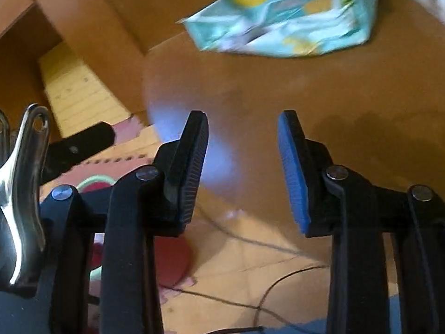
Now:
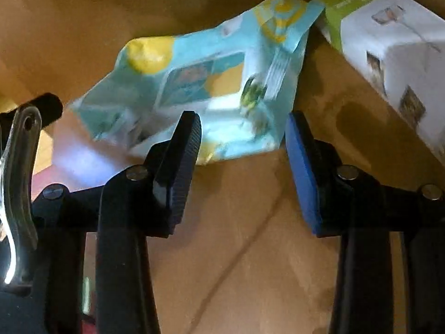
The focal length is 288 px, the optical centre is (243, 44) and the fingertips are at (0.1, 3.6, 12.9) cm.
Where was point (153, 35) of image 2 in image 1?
out of view
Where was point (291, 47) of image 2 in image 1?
out of view
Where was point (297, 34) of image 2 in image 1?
out of view
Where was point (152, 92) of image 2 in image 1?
[257, 15]
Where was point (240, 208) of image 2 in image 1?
[334, 99]
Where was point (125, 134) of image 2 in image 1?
[240, 37]
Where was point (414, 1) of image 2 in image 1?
out of view
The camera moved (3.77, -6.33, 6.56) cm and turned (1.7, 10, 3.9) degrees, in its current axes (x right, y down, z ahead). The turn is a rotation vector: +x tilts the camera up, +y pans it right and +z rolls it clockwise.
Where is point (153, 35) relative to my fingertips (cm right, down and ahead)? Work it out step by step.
Same point in image 1: out of view, so can't triangulate
Depth ≈ 30.8 cm
Right of the camera ≈ -10.0 cm
Down from the camera ≈ -1.1 cm
Offset = (right, down, depth) - fingertips = (-10.0, -1.1, 30.8) - (0.1, 3.6, 12.9) = (-10.1, -4.7, 17.9) cm
Between the fingers? no
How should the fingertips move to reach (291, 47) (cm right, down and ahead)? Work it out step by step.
Same point in image 1: out of view, so can't triangulate
Depth ≈ 19.6 cm
Right of the camera = (x - centre x) × depth / focal length = (291 - 243) × 19.6 / 288 = 3.3 cm
Down from the camera = (y - centre y) × depth / focal length = (47 - 44) × 19.6 / 288 = 0.2 cm
Offset = (right, down, depth) - fingertips = (3.3, 0.2, 19.6) - (0.1, 3.6, 12.9) = (3.2, -3.4, 6.7) cm
Between the fingers? no
